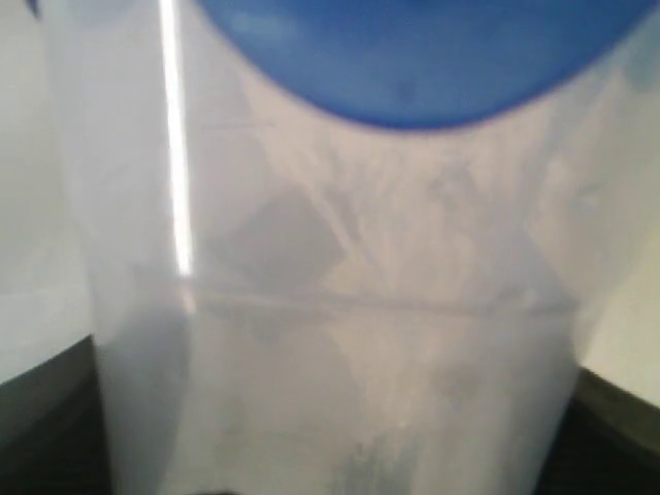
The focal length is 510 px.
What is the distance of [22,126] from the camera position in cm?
35.1

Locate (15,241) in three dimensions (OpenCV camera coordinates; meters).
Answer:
(-0.222, 0.012, 0.365)

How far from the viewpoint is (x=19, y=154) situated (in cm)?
35.4

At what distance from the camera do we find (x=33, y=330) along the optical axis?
0.386 m

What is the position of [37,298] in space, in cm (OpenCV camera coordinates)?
(-21.7, 5.5, 38.3)

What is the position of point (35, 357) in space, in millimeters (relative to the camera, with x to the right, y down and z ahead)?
(-222, 101, 389)

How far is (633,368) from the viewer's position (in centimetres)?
29.0

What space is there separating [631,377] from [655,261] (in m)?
0.088

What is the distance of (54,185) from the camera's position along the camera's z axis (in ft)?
1.221

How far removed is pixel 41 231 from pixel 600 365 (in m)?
0.386

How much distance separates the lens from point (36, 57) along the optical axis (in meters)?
0.347

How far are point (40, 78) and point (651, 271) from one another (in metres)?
0.388

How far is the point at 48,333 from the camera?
1.292ft

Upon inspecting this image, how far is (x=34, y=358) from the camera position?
1.277ft

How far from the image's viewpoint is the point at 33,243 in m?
0.373
